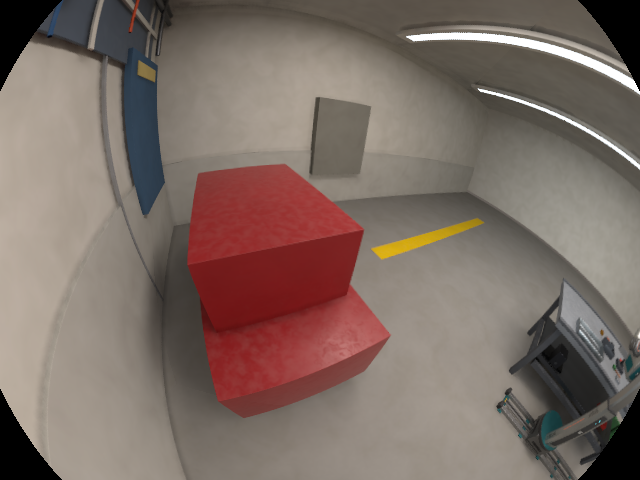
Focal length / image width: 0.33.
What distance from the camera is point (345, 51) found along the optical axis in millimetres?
2462

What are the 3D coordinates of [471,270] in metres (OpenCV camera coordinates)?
(2.344, 0.472, 2.687)

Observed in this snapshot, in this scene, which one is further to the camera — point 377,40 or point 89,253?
point 377,40

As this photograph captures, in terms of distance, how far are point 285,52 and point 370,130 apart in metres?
2.092

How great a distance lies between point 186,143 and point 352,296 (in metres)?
2.874

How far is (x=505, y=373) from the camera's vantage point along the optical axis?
1.283m

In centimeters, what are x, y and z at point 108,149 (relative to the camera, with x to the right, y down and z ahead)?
(-147.2, -63.0, 85.1)

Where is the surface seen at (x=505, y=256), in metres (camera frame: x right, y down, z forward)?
(3.758, 0.334, 3.143)

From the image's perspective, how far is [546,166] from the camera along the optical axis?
12.233 feet

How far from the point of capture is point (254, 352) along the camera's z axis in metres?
0.859

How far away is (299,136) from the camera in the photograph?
307.9cm

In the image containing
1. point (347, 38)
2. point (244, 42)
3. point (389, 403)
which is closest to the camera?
point (389, 403)

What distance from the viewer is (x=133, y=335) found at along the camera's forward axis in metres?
0.937

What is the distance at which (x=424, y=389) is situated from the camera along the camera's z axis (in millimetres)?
1306

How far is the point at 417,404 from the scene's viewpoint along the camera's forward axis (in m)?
1.200

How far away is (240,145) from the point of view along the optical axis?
2.747m

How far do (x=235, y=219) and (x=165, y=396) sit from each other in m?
1.509

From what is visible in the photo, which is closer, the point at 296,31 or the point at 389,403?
the point at 389,403

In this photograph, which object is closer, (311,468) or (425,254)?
(311,468)

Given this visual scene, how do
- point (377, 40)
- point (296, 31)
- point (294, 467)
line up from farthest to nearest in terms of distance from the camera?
point (377, 40), point (296, 31), point (294, 467)

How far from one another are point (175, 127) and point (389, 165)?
4031 mm

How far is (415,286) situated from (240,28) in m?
4.111

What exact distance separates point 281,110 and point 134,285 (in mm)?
2871
